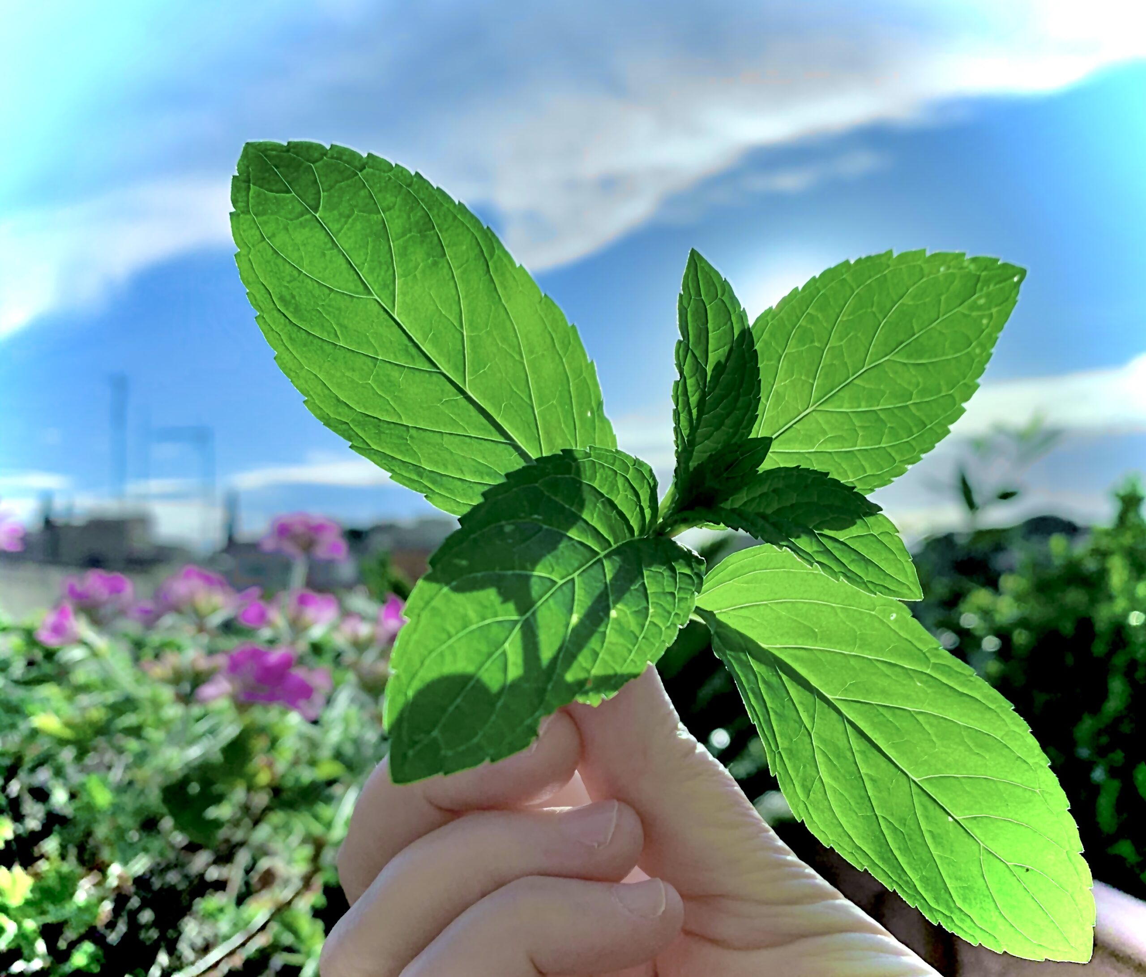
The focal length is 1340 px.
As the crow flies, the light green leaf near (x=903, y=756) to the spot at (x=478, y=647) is 60 millimeters.
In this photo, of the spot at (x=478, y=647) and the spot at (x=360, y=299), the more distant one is the spot at (x=360, y=299).
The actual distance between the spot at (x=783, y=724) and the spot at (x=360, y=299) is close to 72 millimeters.
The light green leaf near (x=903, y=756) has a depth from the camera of 162 millimeters.
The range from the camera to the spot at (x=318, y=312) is 156 millimeters.
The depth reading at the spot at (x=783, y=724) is 163 millimeters.
